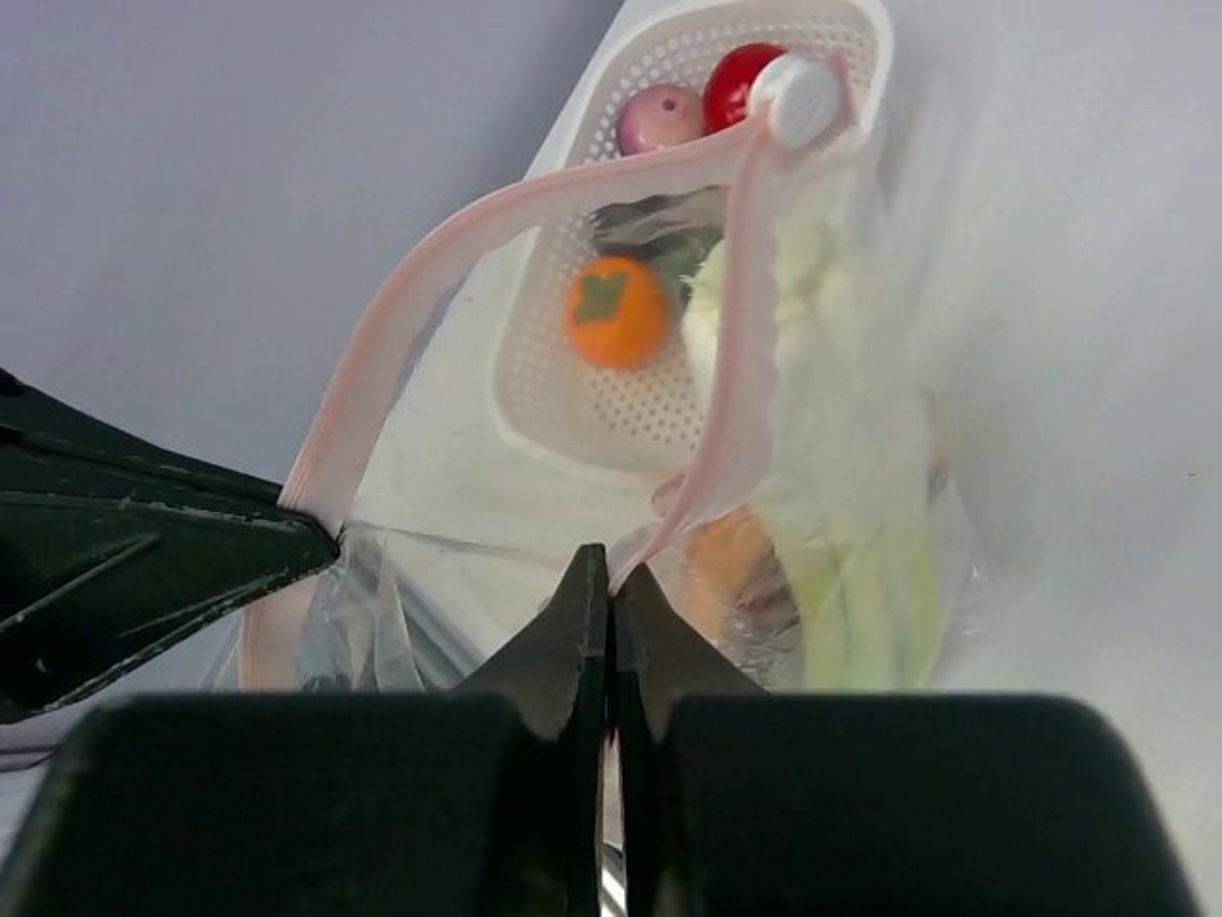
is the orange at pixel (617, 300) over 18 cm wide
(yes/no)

No

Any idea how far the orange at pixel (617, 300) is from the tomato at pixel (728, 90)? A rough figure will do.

Roughly 16 cm

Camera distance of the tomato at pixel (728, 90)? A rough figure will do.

Roughly 52 cm

